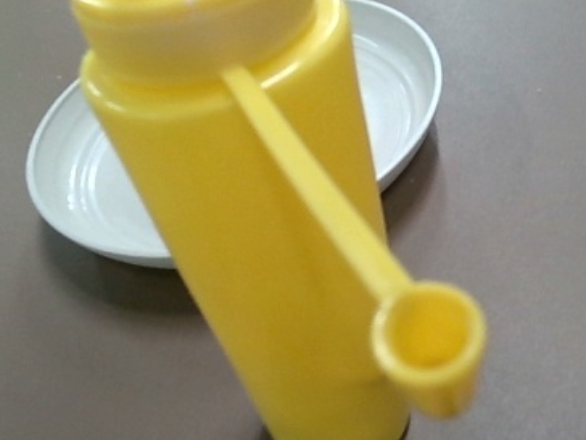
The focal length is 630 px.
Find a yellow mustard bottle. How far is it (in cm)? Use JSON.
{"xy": [221, 84], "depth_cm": 8.9}
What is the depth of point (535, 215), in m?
0.247
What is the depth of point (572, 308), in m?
0.216
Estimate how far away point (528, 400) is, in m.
0.197
